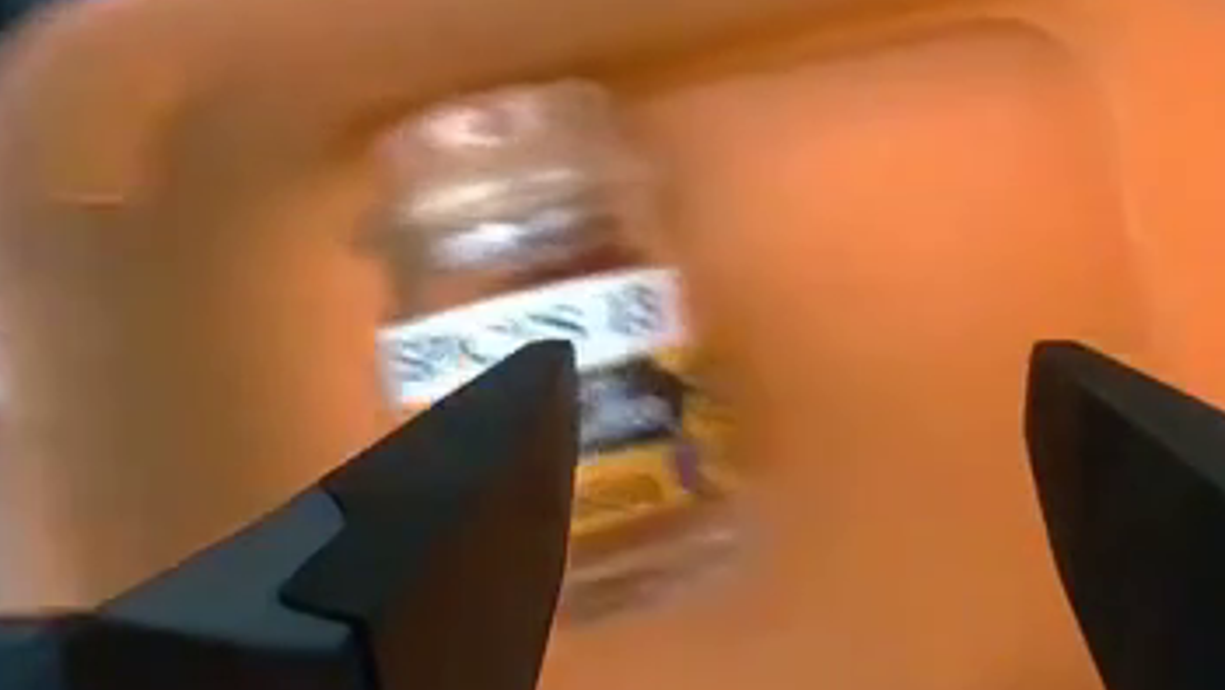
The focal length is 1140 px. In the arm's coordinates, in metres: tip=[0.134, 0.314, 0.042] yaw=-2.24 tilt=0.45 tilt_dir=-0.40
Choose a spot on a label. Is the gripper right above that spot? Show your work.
Label: at (656, 425)
Going straight down, the gripper lands at: (813, 378)
Error right in the picture ≈ -0.018 m
Error up in the picture ≈ -0.004 m
Picture right, in the arm's axes = (cos(yaw), sin(yaw)) = (cos(-2.24), sin(-2.24)) = (-0.620, -0.784)
Picture up, in the arm's axes = (-sin(yaw), cos(yaw)) = (0.784, -0.620)
Move = error right * picture right + error up * picture up = -0.018 * (-0.620, -0.784) + (-0.004) * (0.784, -0.620) = (0.008, 0.017) m
Target = tip + move = (0.134, 0.314) + (0.008, 0.017) = (0.142, 0.331) m
Length of the move = sqrt(0.008^2 + 0.017^2) = 0.019 m
Lined up (within 0.02 m)? 0.019 < 0.02, so yes
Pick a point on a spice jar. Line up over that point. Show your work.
Spice jar: at (523, 246)
Going straight down, the gripper lands at: (813, 378)
Error right in the picture ≈ -0.033 m
Error up in the picture ≈ 0.017 m
Picture right, in the arm's axes = (cos(yaw), sin(yaw)) = (cos(-2.24), sin(-2.24)) = (-0.620, -0.784)
Picture up, in the arm's axes = (-sin(yaw), cos(yaw)) = (0.784, -0.620)
Move = error right * picture right + error up * picture up = -0.033 * (-0.620, -0.784) + 0.017 * (0.784, -0.620) = (0.034, 0.015) m
Target = tip + move = (0.134, 0.314) + (0.034, 0.015) = (0.168, 0.329) m
Length of the move = sqrt(0.034^2 + 0.015^2) = 0.037 m
Already lined up (within 0.02 m)? 0.037 >= 0.02, so no
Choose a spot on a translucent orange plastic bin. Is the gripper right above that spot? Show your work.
Translucent orange plastic bin: at (974, 8)
Going straight down, the gripper lands at: (813, 378)
Error right in the picture ≈ 0.023 m
Error up in the picture ≈ 0.050 m
Picture right, in the arm's axes = (cos(yaw), sin(yaw)) = (cos(-2.24), sin(-2.24)) = (-0.620, -0.784)
Picture up, in the arm's axes = (-sin(yaw), cos(yaw)) = (0.784, -0.620)
Move = error right * picture right + error up * picture up = 0.023 * (-0.620, -0.784) + 0.050 * (0.784, -0.620) = (0.025, -0.049) m
Target = tip + move = (0.134, 0.314) + (0.025, -0.049) = (0.159, 0.265) m
Length of the move = sqrt(0.025^2 + (-0.049)^2) = 0.055 m
Lined up (within 0.02 m)? 0.055 >= 0.02, so no
